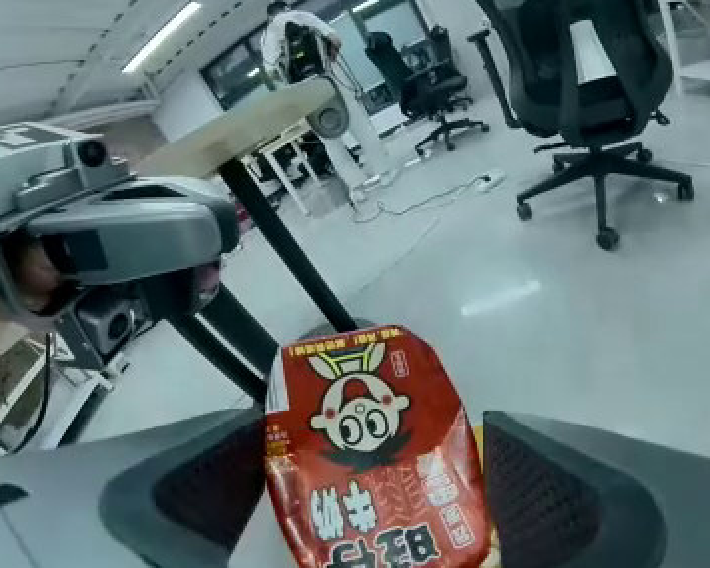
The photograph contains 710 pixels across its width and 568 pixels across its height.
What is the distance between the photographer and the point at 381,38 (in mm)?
2152

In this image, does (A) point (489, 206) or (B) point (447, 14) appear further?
(B) point (447, 14)

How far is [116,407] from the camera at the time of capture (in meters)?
1.865

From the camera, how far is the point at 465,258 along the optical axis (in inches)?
45.44

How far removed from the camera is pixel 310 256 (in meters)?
2.041

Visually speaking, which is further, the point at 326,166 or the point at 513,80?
the point at 326,166

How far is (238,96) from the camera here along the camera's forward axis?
14.688 ft

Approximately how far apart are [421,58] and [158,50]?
398.8 centimetres

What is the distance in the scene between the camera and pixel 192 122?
14.877ft

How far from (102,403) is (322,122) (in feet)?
9.318

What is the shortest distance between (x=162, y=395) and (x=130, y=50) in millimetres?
4206

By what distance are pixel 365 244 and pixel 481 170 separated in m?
0.868

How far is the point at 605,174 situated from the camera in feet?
2.818

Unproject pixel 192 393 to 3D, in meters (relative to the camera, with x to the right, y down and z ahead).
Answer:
(-0.873, 0.593, 1.493)

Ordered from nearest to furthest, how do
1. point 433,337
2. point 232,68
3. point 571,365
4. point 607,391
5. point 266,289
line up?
point 607,391
point 571,365
point 433,337
point 266,289
point 232,68

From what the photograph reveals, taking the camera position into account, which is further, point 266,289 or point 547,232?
point 266,289

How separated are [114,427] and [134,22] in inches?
147.94

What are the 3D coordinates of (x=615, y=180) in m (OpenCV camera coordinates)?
(1.097, -0.427, 0.980)

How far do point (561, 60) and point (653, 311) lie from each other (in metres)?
0.699

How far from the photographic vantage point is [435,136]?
253.1cm

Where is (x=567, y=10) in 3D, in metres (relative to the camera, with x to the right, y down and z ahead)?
(0.519, -0.671, 0.478)

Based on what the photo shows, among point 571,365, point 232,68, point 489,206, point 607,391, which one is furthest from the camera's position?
point 232,68

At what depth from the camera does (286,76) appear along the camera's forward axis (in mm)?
1817
